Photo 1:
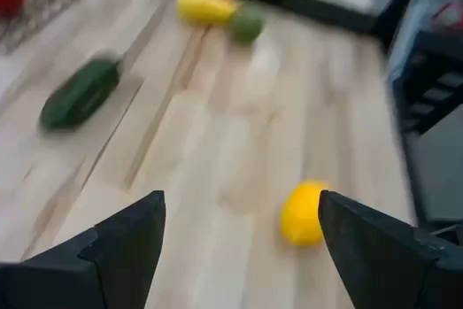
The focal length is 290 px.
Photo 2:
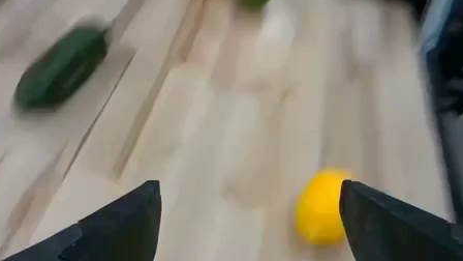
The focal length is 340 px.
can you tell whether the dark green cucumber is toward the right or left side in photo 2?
left
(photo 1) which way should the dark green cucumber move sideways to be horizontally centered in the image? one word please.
right
